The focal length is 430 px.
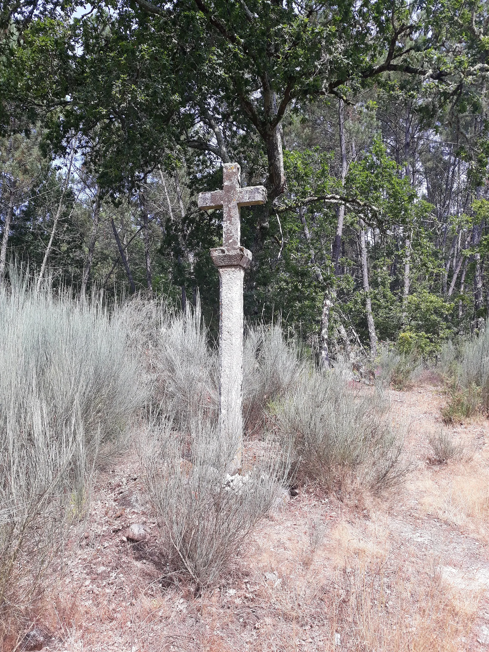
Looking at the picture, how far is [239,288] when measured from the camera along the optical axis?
12.6ft

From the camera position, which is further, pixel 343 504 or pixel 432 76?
pixel 432 76

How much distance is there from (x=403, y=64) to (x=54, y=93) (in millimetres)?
6223

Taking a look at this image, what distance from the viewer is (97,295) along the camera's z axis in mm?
5199

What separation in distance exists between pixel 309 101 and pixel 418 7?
2.61 meters

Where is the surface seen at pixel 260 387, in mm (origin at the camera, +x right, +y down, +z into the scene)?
(192, 752, 5215)

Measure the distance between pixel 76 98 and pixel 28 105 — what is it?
1.43m

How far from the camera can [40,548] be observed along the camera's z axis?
1872mm

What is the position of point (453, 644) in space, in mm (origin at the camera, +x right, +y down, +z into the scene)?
(946, 1443, 1928)

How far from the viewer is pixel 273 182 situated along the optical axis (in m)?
7.93

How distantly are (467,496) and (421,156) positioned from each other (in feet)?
73.4

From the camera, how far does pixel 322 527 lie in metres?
3.00

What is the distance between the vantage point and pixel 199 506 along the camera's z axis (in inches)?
91.3

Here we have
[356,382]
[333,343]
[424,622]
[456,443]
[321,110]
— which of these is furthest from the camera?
[321,110]

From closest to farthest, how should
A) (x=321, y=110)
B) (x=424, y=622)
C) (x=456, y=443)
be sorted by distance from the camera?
(x=424, y=622) < (x=456, y=443) < (x=321, y=110)

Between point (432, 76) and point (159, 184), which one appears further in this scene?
point (159, 184)

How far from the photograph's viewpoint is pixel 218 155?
30.1 feet

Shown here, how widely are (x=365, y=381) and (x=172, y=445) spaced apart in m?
5.56

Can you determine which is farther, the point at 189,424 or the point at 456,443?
the point at 456,443

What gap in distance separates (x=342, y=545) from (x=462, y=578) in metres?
0.73

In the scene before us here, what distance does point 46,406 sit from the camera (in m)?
2.83

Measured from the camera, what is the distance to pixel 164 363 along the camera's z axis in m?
5.33

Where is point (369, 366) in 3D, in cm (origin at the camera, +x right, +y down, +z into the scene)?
(254, 82, 862)
